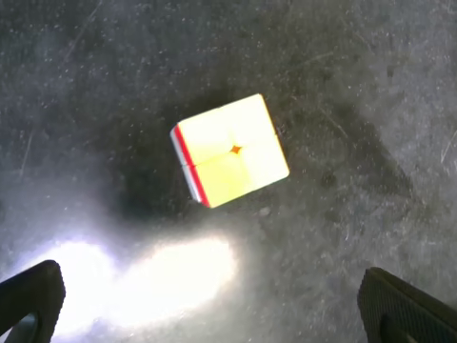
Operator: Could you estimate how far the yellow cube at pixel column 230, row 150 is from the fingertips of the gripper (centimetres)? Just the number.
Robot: 8.5
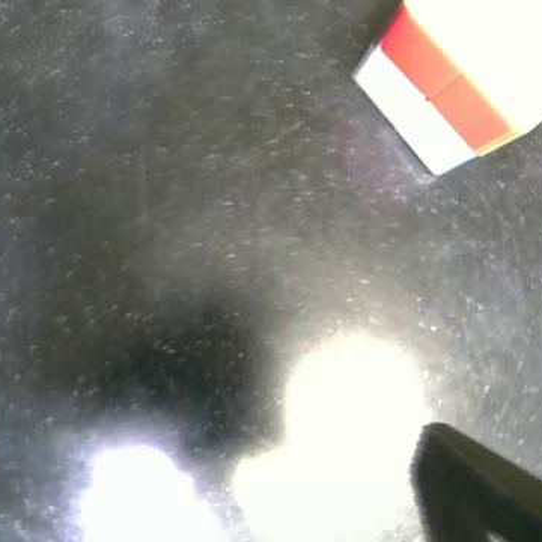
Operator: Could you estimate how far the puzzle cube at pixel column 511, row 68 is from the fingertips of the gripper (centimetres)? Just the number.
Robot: 13.4
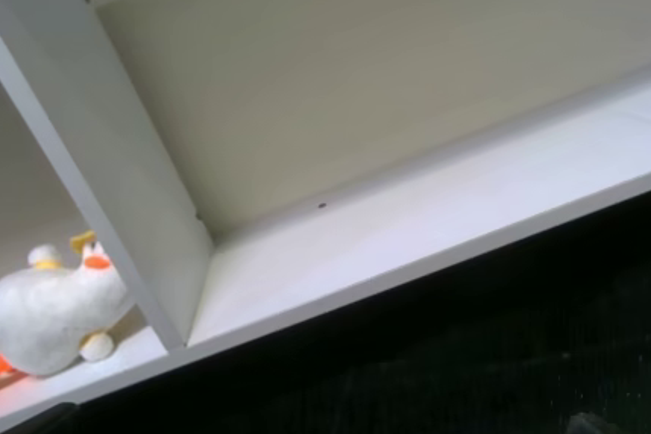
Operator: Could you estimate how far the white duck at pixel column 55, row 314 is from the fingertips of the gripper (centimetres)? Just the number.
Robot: 30.3
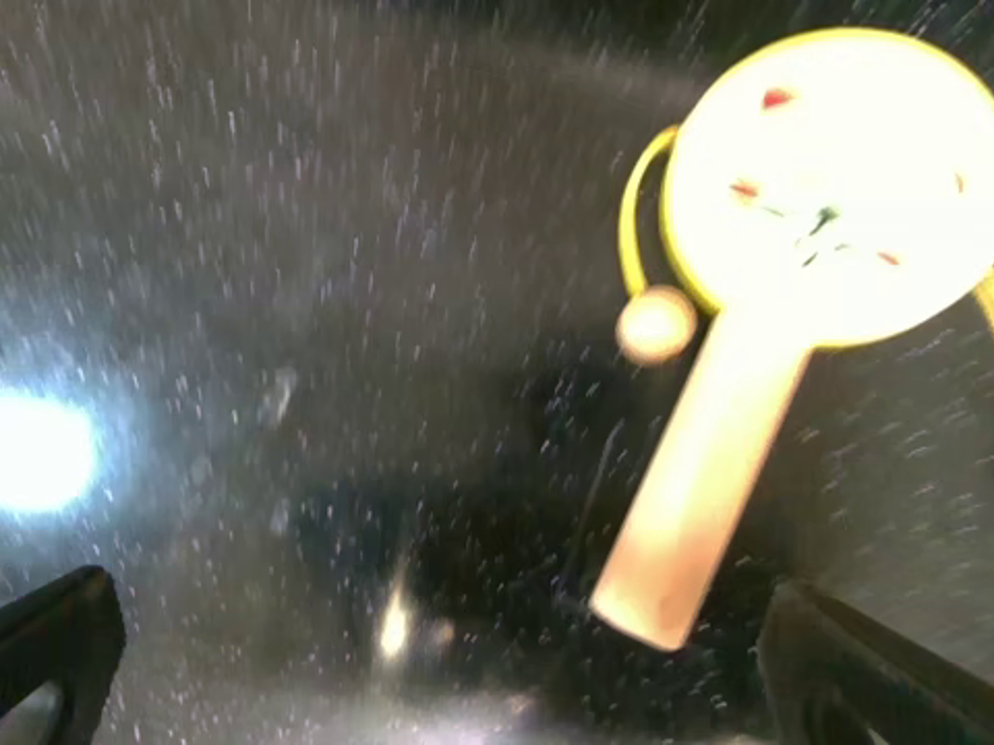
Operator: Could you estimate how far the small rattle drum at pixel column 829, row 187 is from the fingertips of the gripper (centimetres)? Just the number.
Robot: 8.5
